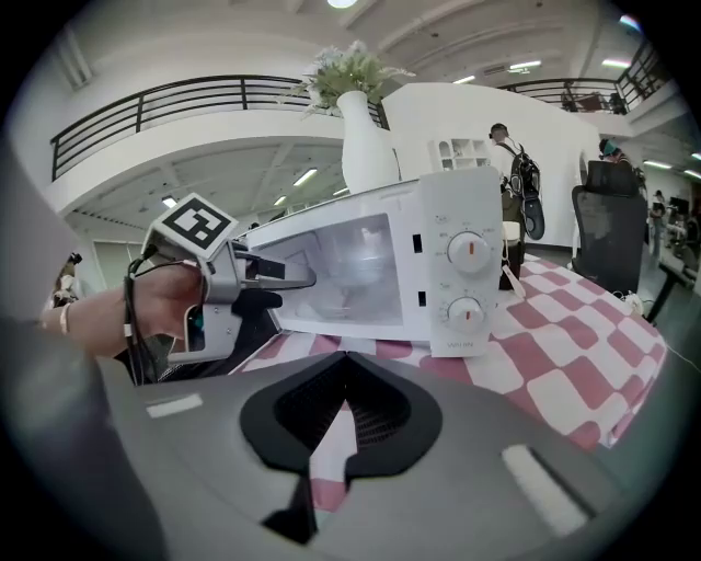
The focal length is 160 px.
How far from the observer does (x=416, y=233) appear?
0.19m

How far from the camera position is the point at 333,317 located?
0.32 meters

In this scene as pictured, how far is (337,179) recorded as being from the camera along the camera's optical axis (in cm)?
451.2

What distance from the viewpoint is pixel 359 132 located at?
0.757 ft

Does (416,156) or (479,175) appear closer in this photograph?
(479,175)

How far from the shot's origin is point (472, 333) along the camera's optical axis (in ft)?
0.58

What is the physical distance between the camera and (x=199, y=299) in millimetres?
113

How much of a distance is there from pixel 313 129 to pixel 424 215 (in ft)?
9.68

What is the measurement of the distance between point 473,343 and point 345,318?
21.5 cm

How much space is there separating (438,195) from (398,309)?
0.19m

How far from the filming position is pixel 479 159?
182.2 cm

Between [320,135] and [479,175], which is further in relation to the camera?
[320,135]

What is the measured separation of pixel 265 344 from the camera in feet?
1.12

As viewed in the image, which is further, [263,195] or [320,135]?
[263,195]

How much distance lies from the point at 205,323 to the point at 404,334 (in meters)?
0.26

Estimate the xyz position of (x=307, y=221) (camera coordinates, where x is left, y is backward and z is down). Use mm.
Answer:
(63, -233, -79)

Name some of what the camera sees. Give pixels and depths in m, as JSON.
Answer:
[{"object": "control knobs", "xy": [468, 254], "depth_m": 0.133}]

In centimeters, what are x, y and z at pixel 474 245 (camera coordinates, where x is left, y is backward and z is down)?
(-11.2, -12.7, -2.7)
